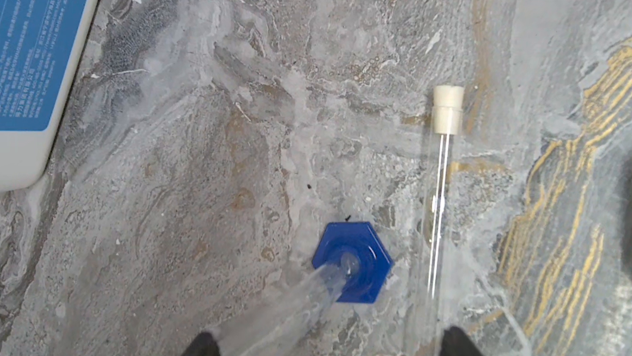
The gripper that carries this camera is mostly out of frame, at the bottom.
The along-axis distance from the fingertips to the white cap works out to 11.7 cm.
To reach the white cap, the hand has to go right.
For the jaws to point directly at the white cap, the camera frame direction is up.
